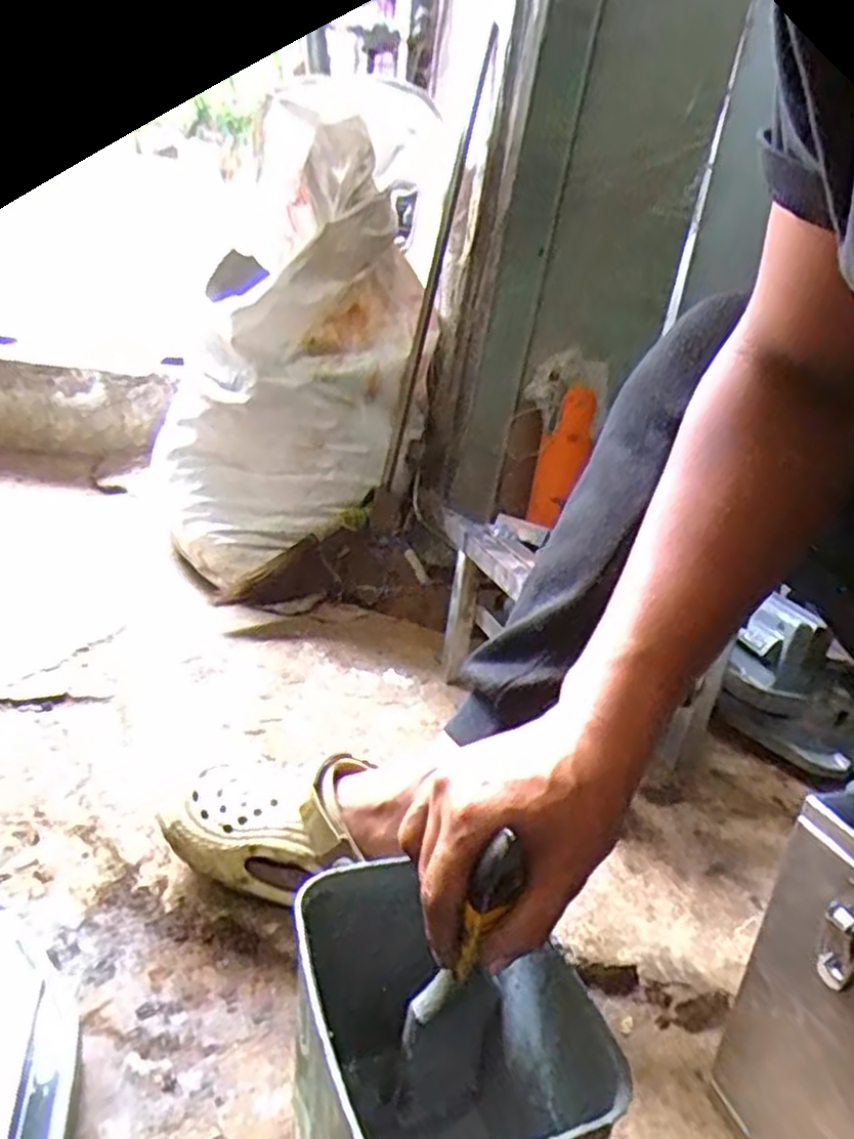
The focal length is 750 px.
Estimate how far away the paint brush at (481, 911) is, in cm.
34.4
